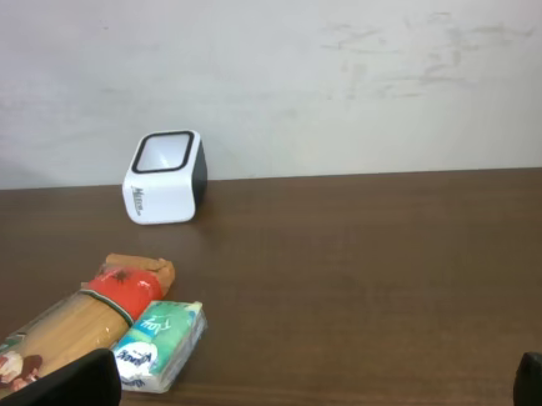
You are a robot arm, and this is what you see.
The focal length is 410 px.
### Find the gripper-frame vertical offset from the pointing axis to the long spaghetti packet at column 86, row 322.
down 137 mm

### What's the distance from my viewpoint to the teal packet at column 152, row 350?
299 mm

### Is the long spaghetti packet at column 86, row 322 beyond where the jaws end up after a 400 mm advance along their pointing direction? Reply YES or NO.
NO

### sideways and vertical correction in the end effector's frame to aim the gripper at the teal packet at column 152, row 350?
left 121 mm and down 139 mm

